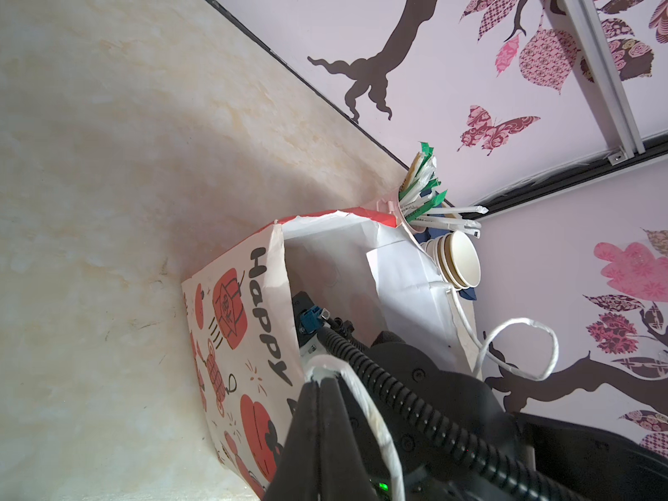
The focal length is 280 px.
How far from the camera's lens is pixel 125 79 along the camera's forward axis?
345 millimetres

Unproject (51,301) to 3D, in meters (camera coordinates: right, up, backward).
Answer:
(-0.273, -0.046, -0.254)

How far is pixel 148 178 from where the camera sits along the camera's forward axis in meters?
0.337

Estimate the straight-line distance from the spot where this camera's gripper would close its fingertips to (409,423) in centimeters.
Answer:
5.9

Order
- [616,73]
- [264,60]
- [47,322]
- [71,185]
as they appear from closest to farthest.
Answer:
[47,322] → [71,185] → [264,60] → [616,73]

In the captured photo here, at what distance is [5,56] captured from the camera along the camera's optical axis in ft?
0.875

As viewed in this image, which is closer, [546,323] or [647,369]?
[647,369]

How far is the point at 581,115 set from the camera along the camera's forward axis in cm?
71.3

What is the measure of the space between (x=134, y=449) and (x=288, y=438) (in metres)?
0.311

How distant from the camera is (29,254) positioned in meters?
0.250

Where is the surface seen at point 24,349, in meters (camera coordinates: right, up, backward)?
(-0.278, -0.083, -0.236)

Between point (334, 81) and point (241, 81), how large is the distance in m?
0.251

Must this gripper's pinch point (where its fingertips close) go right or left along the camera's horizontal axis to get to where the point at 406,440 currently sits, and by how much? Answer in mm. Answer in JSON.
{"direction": "right", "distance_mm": 39}

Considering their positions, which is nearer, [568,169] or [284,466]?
[284,466]

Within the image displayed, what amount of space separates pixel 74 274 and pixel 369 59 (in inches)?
24.87

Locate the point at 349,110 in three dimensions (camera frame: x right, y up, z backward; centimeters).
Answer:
(3.7, 33.8, -71.4)

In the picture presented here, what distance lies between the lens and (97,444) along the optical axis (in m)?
0.255

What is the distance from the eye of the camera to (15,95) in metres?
0.266

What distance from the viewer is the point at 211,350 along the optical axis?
258 mm

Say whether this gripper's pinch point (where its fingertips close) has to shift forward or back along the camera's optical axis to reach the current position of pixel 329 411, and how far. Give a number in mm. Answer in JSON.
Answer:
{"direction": "back", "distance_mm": 18}

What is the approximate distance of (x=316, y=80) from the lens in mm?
643

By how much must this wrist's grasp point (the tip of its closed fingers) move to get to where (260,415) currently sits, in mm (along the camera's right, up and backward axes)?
(-45, -59, -97)

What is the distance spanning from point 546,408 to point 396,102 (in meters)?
0.803

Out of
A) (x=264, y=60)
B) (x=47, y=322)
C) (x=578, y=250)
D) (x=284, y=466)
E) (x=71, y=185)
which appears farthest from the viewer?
(x=578, y=250)

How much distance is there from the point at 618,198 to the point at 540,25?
0.489 meters

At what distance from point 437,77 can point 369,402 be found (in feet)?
2.280
